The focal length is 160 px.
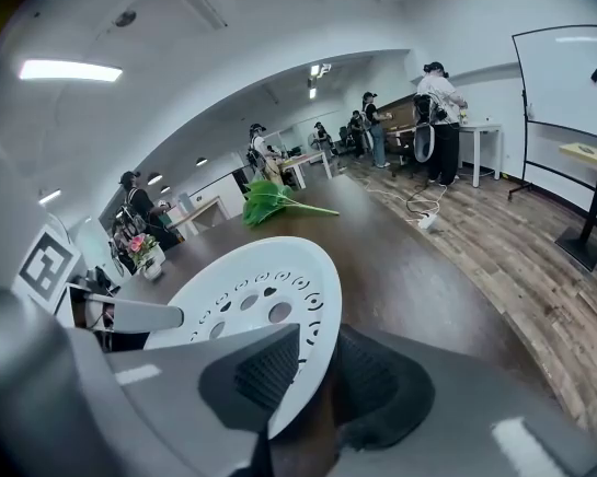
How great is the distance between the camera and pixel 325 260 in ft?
0.419

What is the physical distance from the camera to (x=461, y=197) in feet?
4.165

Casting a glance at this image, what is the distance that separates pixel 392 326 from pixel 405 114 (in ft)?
14.010

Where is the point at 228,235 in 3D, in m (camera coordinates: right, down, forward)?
(-0.202, -0.008, 0.466)

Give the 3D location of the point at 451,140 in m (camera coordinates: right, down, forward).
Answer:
(1.631, -1.106, 1.201)

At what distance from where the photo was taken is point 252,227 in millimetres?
441

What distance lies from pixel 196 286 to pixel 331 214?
0.802ft

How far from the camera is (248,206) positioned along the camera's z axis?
0.444 meters

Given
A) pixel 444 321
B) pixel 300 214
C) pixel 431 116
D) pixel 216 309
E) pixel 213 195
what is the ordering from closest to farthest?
pixel 444 321 < pixel 216 309 < pixel 300 214 < pixel 431 116 < pixel 213 195

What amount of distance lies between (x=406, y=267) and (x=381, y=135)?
3658mm

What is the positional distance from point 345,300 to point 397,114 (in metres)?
4.531

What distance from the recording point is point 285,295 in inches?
6.39

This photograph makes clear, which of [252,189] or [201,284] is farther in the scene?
[252,189]

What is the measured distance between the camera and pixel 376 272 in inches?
6.04

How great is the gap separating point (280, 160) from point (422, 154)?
213.7 cm

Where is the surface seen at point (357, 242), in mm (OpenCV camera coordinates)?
(77, 5, 207)

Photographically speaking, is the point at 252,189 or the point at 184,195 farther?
the point at 184,195

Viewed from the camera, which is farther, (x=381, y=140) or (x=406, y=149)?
(x=381, y=140)

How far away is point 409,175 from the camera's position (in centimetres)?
224.2

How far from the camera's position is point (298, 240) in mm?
155

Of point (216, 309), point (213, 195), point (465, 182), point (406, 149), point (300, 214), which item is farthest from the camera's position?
point (213, 195)

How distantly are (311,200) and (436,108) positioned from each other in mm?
1911

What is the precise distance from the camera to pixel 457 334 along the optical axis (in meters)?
0.073
